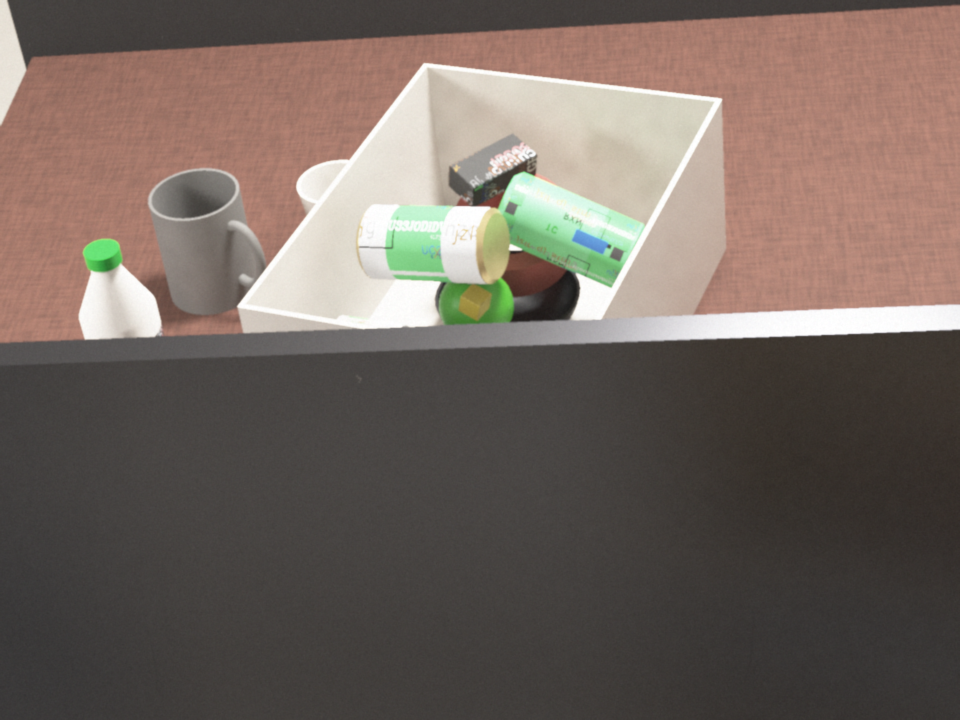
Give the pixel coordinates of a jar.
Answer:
[568, 229]

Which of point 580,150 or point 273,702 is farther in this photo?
point 580,150

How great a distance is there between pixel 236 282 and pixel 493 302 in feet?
1.007

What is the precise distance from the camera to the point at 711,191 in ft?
6.139

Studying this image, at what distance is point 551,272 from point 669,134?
17.6cm

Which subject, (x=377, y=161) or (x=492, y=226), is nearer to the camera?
(x=492, y=226)

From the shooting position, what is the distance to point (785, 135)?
6.896ft

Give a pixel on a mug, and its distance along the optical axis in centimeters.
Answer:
(207, 244), 190.8 centimeters

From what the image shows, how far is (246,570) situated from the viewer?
1161 mm

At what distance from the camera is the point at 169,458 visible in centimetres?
110.9

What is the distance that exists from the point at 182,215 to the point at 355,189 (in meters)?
0.223

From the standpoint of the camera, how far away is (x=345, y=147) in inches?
85.44

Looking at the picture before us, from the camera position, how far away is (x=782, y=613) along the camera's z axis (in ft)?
3.787

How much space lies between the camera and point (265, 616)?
3.885 feet

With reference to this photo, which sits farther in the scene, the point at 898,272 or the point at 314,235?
the point at 898,272

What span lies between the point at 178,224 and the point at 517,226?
33.5cm

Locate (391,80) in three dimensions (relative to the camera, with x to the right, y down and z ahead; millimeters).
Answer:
(-100, -316, 2270)

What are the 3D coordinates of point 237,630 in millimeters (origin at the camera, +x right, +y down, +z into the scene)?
(-144, 161, 1193)

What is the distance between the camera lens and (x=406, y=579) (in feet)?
3.795
